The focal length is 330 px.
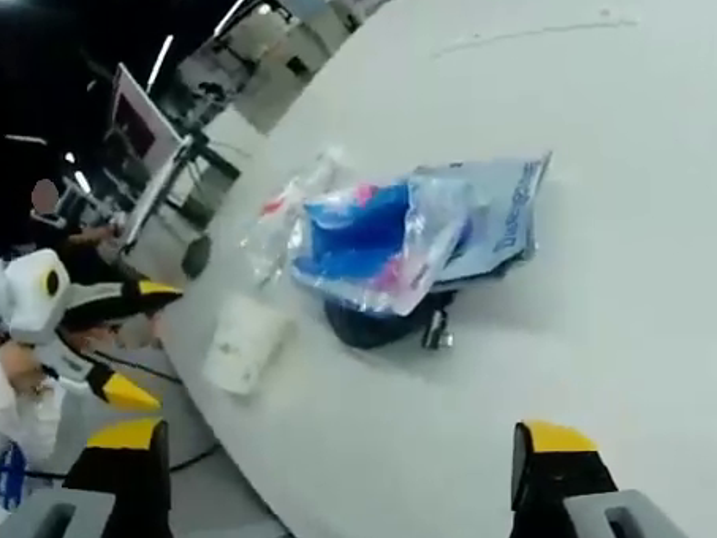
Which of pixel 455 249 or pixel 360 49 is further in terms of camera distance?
pixel 360 49

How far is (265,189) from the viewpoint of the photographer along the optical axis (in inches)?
21.39

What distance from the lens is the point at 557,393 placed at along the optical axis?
0.140 metres

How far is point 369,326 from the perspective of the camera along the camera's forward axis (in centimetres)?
21.9

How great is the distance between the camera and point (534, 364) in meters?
0.157

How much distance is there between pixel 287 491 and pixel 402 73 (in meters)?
0.541

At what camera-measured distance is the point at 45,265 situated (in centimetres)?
19.2

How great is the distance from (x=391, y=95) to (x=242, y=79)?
4999 millimetres

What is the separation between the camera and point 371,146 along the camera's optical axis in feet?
1.261

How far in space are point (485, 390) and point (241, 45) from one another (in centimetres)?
531.3

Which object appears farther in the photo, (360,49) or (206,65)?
(206,65)

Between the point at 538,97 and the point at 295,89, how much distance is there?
15.453 ft

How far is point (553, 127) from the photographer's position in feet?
0.730

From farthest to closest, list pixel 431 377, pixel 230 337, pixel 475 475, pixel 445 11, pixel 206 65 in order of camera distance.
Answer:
pixel 206 65 → pixel 445 11 → pixel 230 337 → pixel 431 377 → pixel 475 475

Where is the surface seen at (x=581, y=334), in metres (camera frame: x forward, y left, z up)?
(0.147, -0.119, -0.034)

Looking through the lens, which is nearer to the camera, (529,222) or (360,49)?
(529,222)

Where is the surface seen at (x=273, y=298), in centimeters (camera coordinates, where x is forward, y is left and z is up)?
(35.1, 9.1, -3.1)

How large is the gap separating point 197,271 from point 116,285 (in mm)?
255

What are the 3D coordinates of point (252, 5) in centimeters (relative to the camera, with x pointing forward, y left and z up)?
(344.6, 139.3, 372.8)

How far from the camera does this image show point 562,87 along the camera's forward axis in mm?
233

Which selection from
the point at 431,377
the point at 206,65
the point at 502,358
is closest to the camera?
the point at 502,358

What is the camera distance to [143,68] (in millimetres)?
3475

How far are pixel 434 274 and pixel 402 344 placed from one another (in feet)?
0.217
